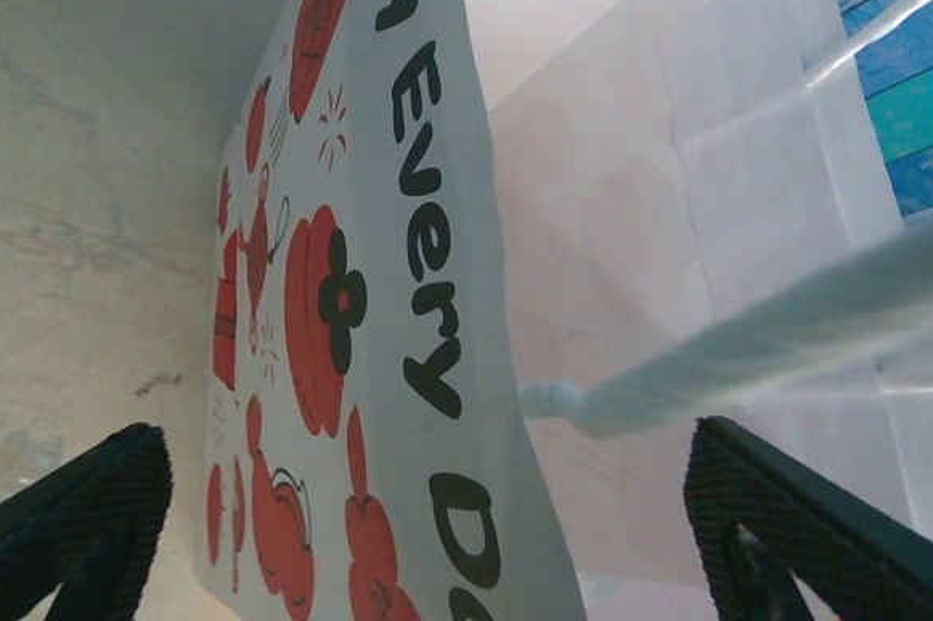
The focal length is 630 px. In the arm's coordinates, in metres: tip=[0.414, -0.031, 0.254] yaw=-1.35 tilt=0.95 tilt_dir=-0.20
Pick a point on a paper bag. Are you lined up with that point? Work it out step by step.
Paper bag: at (376, 488)
Going straight down, the gripper lands at: (427, 454)
Offset right in the picture ≈ 0.005 m, after correcting for the viewing angle (in raw pixels, the point is left of the landing spot)
Offset up in the picture ≈ -0.005 m
Picture right, in the arm's axes = (cos(yaw), sin(yaw)) = (cos(-1.35), sin(-1.35)) = (0.219, -0.976)
Picture up, in the arm's axes = (-sin(yaw), cos(yaw)) = (0.976, 0.219)
Move = offset right × picture right + offset up × picture up = 0.005 × (0.219, -0.976) + (-0.005) × (0.976, 0.219) = (-0.004, -0.006) m
Target = tip + move = (0.414, -0.031) + (-0.004, -0.006) = (0.410, -0.037) m
Length of the move = √((-0.004)² + (-0.006)²) = 0.007 m
Lined up (within 0.02 m)? 0.007 < 0.02, so yes
